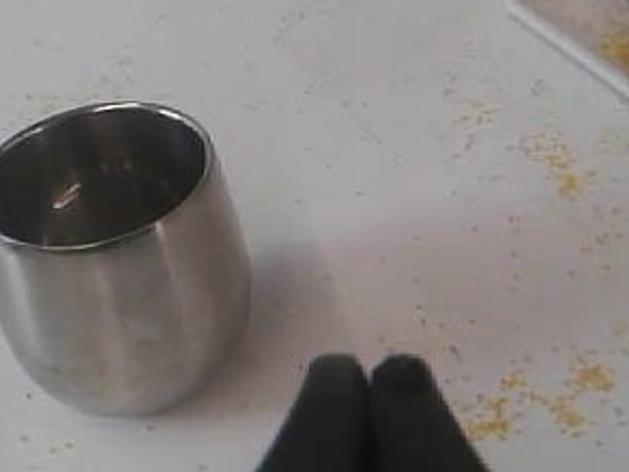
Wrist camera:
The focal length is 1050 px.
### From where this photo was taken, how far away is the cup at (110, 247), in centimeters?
About 26.6 cm

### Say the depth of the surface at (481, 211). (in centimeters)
About 37.6 cm

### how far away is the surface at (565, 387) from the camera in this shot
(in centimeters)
About 31.2 cm

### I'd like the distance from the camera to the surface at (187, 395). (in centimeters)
About 31.2 cm

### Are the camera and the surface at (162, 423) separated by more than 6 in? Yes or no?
Yes

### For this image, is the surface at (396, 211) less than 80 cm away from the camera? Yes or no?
Yes

